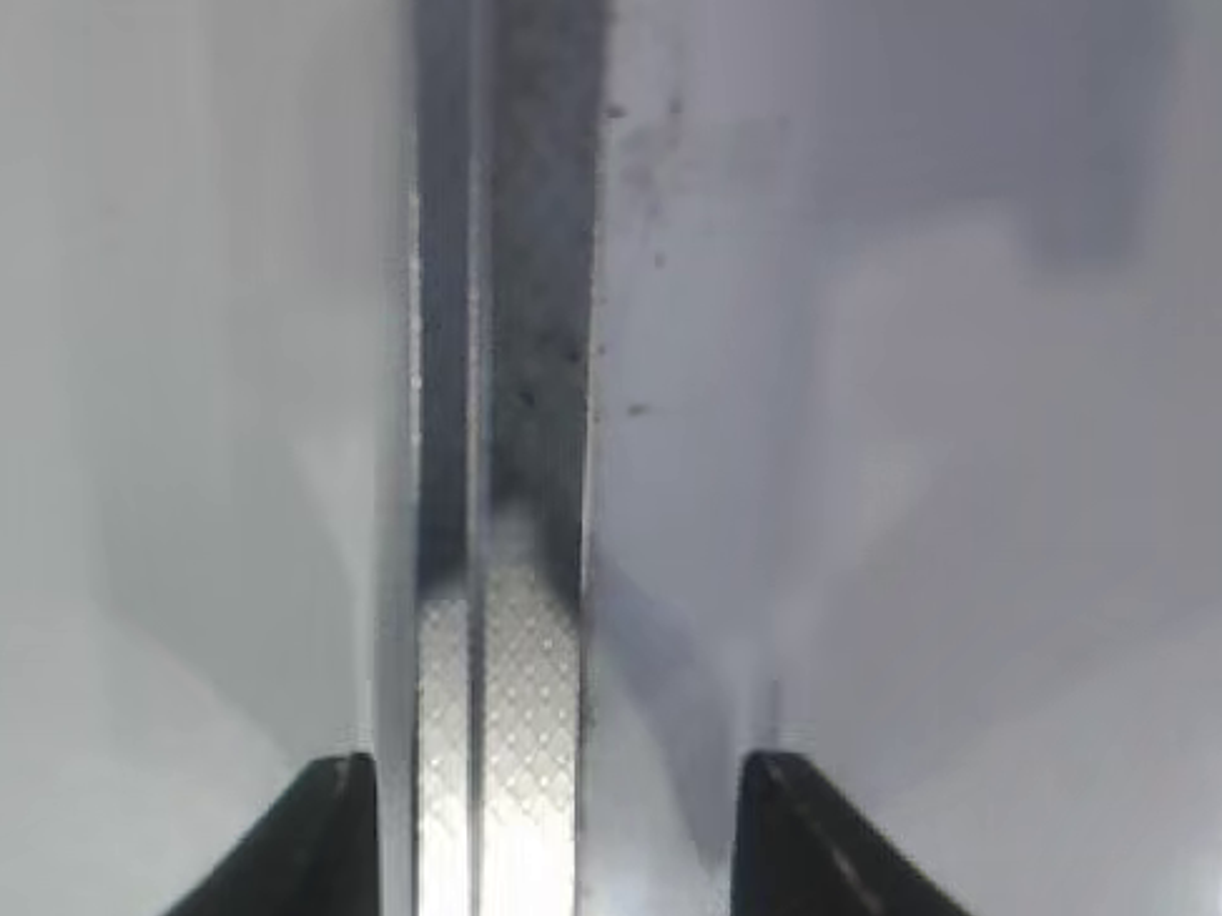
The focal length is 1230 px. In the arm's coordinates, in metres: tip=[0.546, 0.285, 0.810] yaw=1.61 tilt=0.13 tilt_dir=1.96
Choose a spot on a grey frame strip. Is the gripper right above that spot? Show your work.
Grey frame strip: at (498, 786)
Spot straight below the gripper: (552, 816)
Error right in the picture ~ -0.006 m
Error up in the picture ~ 0.003 m
Picture right, in the arm's axes = (cos(yaw), sin(yaw)) = (cos(1.61), sin(1.61)) = (-0.039, 0.999)
Picture up, in the arm's axes = (-sin(yaw), cos(yaw)) = (-0.999, -0.039)
Move = error right * picture right + error up * picture up = -0.006 * (-0.039, 0.999) + 0.003 * (-0.999, -0.039) = (-0.003, -0.006) m
New position = tip + move = (0.546, 0.285) + (-0.003, -0.006) = (0.543, 0.279) m
Length of the move = sqrt((-0.003)**2 + (-0.006)**2) = 0.007 m
Lined up (within 0.02 m)? 0.007 < 0.02, so yes
